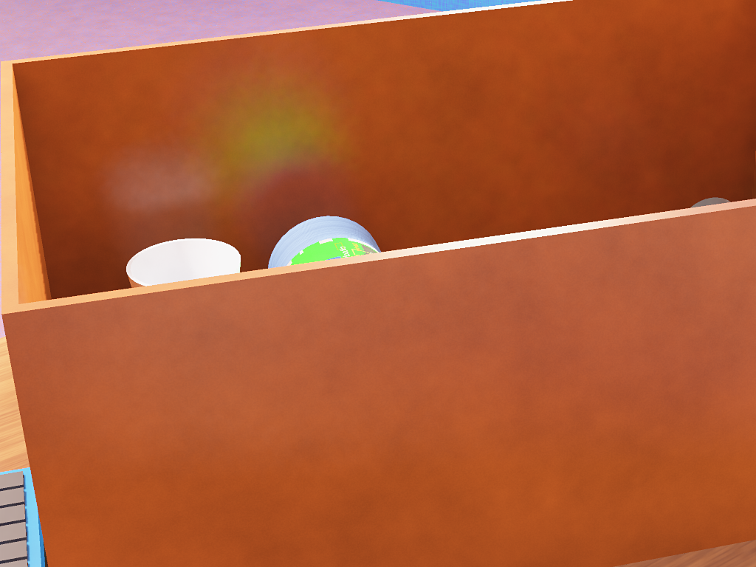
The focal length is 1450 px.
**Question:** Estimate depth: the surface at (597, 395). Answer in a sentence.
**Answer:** I'd say 78.9 cm.

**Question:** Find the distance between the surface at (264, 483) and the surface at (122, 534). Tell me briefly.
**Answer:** Somewhere around 7.8 cm.

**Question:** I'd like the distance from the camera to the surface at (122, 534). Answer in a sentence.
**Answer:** I'd estimate 75.7 cm.

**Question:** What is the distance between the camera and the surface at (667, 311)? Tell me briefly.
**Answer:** 77.5 cm or so.

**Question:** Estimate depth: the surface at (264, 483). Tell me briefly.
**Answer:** 76.4 cm from the camera.

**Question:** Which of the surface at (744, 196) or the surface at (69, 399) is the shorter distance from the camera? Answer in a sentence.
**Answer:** The surface at (69, 399) is nearer.

